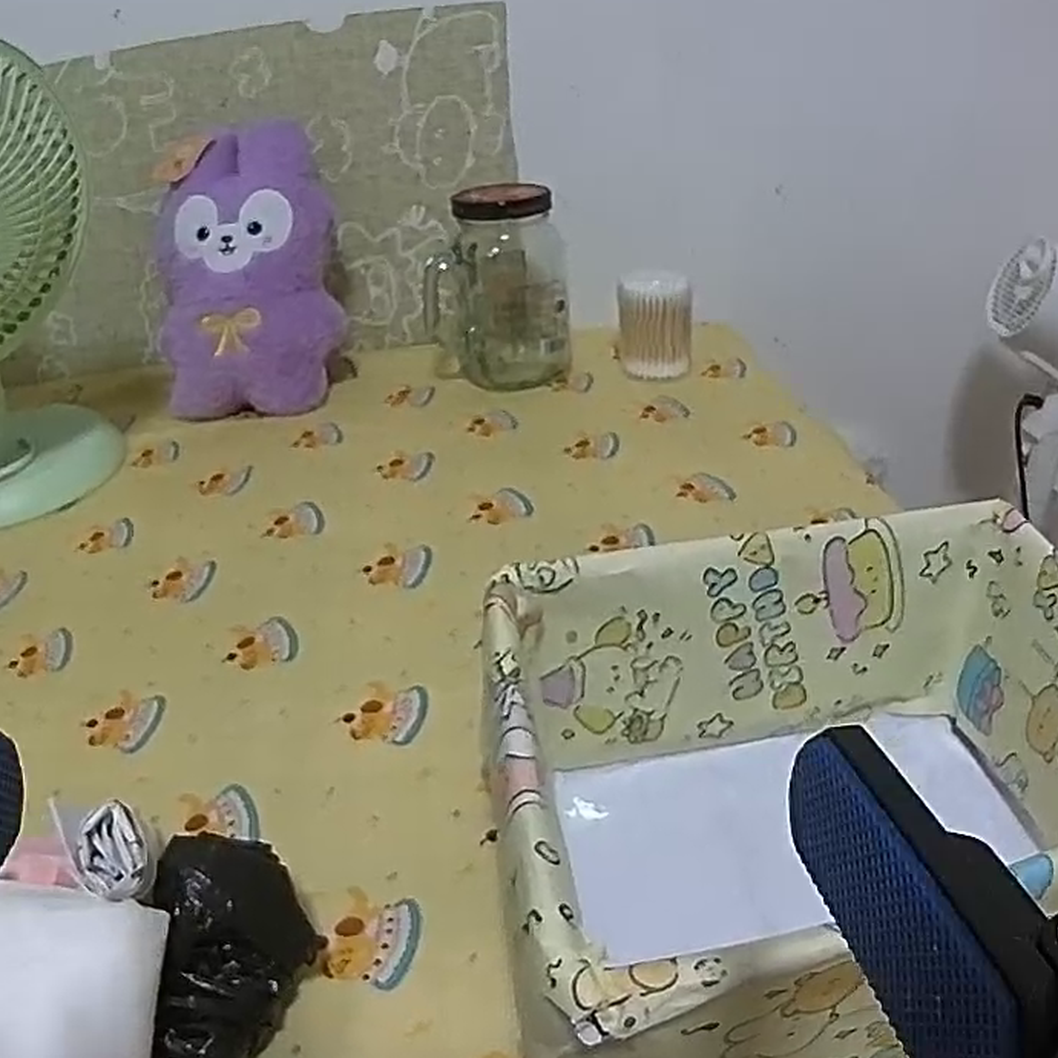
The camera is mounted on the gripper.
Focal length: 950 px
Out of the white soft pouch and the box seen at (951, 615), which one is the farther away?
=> the box
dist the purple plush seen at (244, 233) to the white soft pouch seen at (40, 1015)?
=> around 55.2cm
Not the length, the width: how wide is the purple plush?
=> around 12.6cm
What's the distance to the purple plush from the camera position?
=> around 66.2cm
